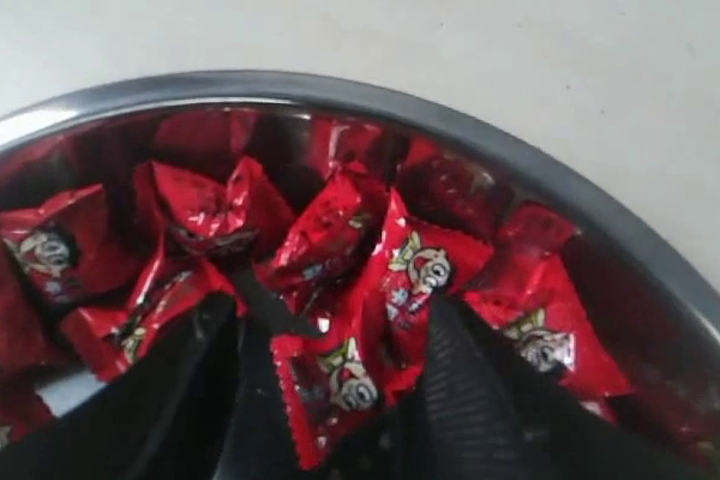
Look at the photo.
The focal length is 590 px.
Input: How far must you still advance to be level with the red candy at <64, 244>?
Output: It's 0.6 inches.
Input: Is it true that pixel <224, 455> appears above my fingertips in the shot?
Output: No.
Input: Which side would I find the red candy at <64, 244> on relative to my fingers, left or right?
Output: It's left for the red candy at <64, 244>.
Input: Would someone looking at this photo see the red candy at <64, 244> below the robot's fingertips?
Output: No.
